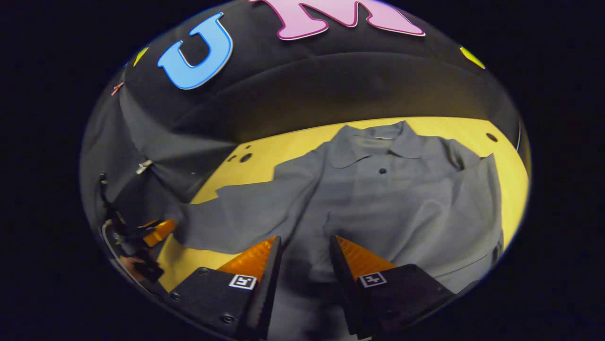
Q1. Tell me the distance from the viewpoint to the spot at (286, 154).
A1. 42.0 centimeters.

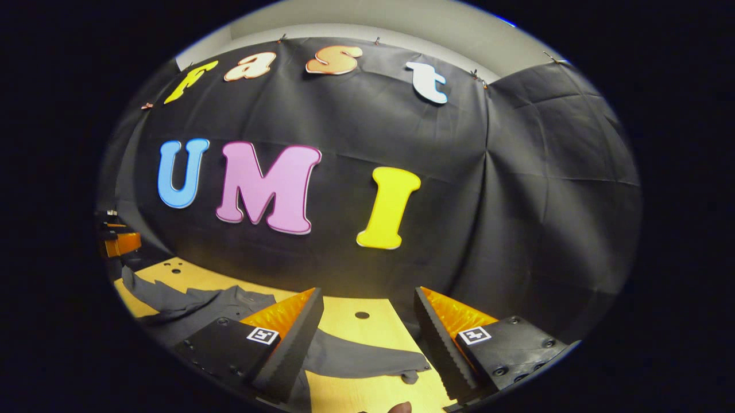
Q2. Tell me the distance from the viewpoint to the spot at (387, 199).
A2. 59.0 centimeters.

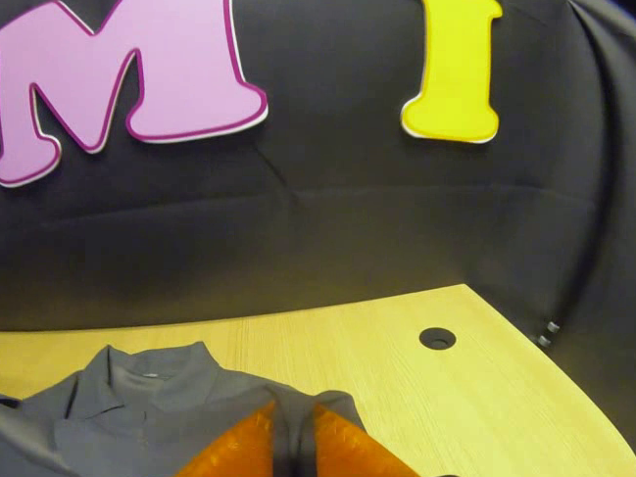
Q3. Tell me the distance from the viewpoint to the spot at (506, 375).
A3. 32.5 centimeters.

